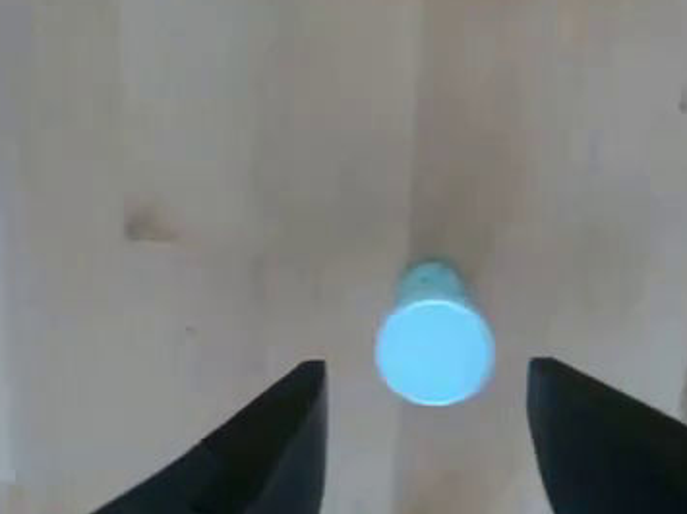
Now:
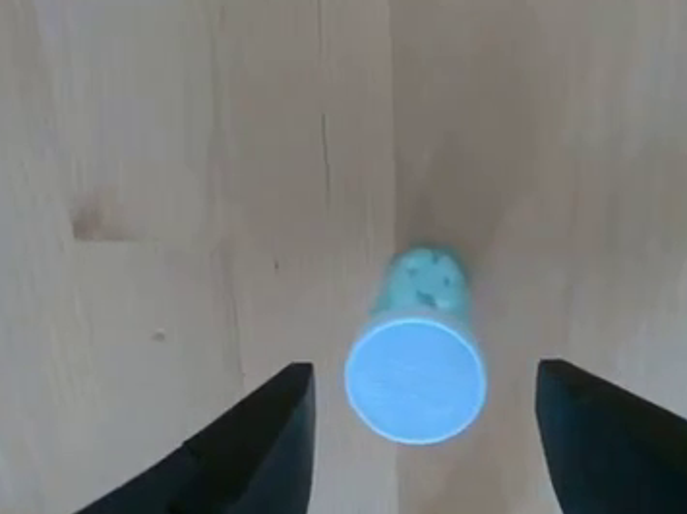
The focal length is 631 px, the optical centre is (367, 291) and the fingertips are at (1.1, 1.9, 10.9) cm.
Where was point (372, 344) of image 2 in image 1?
[402, 320]
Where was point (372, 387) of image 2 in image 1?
[400, 355]
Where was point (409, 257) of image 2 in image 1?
[420, 270]
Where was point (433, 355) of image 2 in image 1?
[450, 334]
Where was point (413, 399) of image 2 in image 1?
[432, 367]
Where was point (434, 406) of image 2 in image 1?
[448, 374]
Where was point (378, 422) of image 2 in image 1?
[400, 386]
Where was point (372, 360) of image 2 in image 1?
[401, 333]
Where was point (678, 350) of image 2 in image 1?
[638, 361]
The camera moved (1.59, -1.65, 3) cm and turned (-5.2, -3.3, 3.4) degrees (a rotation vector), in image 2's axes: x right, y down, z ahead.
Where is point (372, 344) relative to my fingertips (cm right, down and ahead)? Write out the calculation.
Match in image 1: (402, 320)
Lens distortion: small
Without the rotation = (402, 320) rotated by (5.2, 3.3, -3.4) degrees = (439, 259)
Disparity in y = 259 - 344 = -85 px
Pixels from centre = 259 - 291 = -32 px
Depth = (focal length * move down - pixels from centre * move ahead) / disparity = (631 * (-1.65) - (-32) * 3) / (-85) = (-1041.15 - (-96)) / (-85) = -945.15 / (-85) = 11.1 cm
Right of the camera = (x - centre x) * depth / focal length = (372 - 367) * 11.1 / 631 = 0.1 cm
Down from the camera = (y - centre y) * depth / focal length = (344 - 291) * 11.1 / 631 = 0.9 cm
Offset = (right, down, depth) - fingertips = (0.1, 0.9, 11.1) - (1.1, 1.9, 10.9) = (-1.0, -1.0, 0.2) cm
Between the fingers? yes
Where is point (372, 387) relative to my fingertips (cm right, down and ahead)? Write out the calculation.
Match in image 1: (400, 355)
Lens distortion: small
Without the rotation = (400, 355) rotated by (5.2, 3.3, -3.4) degrees = (438, 295)
Disparity in y = 295 - 387 = -92 px
Pixels from centre = 295 - 291 = 4 px
Depth = (focal length * move down - pixels from centre * move ahead) / disparity = (631 * (-1.65) - 4 * 3) / (-92) = (-1041.15 - 12) / (-92) = -1053.15 / (-92) = 11.4 cm
Right of the camera = (x - centre x) * depth / focal length = (372 - 367) * 11.4 / 631 = 0.1 cm
Down from the camera = (y - centre y) * depth / focal length = (387 - 291) * 11.4 / 631 = 1.7 cm
Offset = (right, down, depth) - fingertips = (0.1, 1.7, 11.4) - (1.1, 1.9, 10.9) = (-1.0, -0.2, 0.5) cm
Between the fingers? yes
